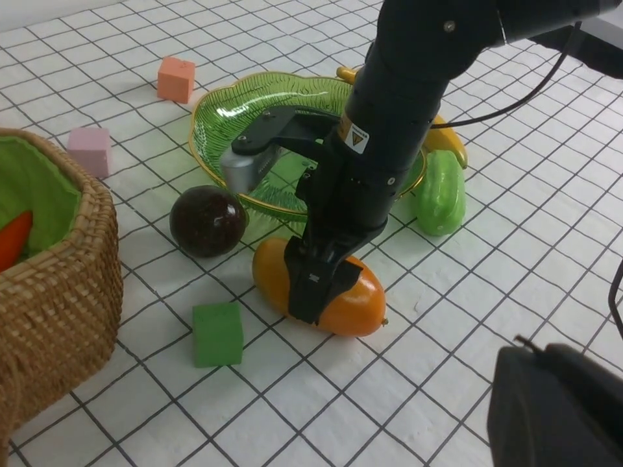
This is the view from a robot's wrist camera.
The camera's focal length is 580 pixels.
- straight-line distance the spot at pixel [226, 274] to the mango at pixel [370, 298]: 5.4 inches
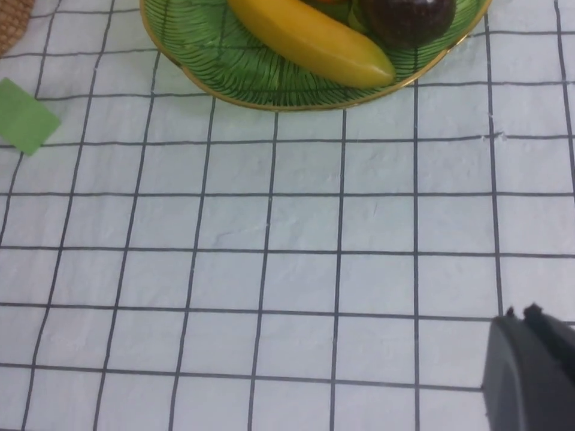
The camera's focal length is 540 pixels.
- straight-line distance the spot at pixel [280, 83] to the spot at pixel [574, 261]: 8.8 inches
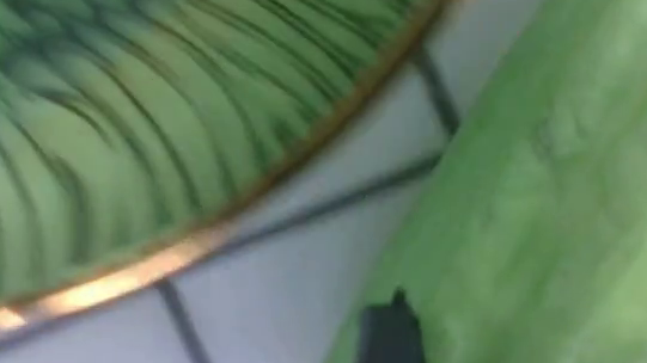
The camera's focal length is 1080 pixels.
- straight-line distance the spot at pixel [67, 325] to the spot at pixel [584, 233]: 3.4 inches
